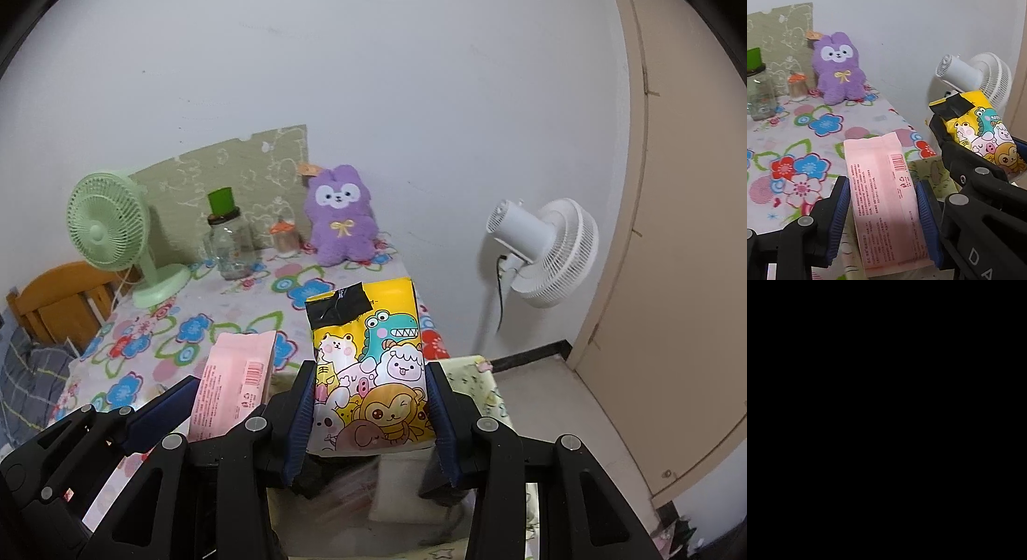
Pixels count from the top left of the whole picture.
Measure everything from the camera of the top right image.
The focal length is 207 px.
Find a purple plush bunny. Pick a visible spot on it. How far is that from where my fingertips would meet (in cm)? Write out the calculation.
Where the fingertips would meet: at (881, 183), depth ≈ 13.1 cm
Purple plush bunny: at (839, 70), depth ≈ 52.7 cm
Forward = object depth - fingertip depth = 52.7 - 13.1 = 39.6 cm
Right of the fingertips ≈ -11.2 cm
Down from the fingertips ≈ -19.4 cm
Straight-line distance = √(forward² + right² + down²) = √(39.6² + (-11.2)² + (-19.4)²) = 45.5 cm
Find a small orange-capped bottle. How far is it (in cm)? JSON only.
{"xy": [798, 86], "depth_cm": 54.5}
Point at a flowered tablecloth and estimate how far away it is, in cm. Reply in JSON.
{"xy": [762, 160], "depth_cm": 36.2}
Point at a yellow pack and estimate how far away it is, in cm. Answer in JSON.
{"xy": [980, 130], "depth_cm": 12.4}
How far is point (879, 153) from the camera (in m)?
0.133
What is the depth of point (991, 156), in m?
0.115
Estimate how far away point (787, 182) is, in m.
0.323
